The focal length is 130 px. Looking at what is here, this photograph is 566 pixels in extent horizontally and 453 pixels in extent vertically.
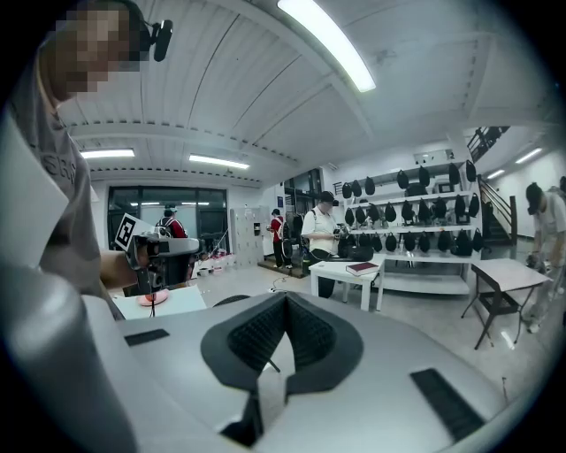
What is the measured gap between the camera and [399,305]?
1361mm

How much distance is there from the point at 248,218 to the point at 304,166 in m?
2.217

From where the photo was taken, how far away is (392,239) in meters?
1.568

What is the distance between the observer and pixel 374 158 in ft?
18.789

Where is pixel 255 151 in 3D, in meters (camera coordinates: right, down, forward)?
(-0.658, -1.571, 2.512)

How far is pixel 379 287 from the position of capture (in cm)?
140.6

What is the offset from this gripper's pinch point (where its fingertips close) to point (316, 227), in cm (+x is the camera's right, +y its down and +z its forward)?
(36.6, -4.9, 151.1)

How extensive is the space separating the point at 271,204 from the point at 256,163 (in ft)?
6.882

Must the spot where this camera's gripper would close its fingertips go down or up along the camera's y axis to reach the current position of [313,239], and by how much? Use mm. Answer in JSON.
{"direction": "down", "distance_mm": 95}

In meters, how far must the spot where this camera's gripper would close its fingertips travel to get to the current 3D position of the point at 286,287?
2.629

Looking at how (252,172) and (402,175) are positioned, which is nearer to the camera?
(402,175)

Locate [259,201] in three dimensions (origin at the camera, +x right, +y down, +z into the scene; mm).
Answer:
(-1015, -976, 4847)

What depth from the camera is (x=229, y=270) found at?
11.918 feet

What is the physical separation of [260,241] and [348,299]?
313.0cm

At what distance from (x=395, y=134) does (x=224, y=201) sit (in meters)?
4.950

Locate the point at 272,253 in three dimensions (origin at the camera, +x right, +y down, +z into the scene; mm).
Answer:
(-484, 893, 4526)

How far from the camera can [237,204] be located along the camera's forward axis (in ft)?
14.031

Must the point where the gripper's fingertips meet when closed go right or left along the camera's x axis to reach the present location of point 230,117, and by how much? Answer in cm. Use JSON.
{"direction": "left", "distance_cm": 85.5}

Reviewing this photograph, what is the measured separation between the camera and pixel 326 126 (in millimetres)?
2038

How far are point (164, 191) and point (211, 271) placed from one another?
2713 mm

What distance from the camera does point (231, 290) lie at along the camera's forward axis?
7.893 feet

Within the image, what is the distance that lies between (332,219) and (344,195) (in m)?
0.632

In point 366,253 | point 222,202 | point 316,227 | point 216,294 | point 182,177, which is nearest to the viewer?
point 366,253

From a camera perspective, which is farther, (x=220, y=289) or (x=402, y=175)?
(x=220, y=289)

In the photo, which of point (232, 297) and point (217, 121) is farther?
point (217, 121)

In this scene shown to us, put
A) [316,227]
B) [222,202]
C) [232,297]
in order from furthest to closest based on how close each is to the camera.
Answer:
[222,202] → [316,227] → [232,297]

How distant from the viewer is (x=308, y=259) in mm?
1806
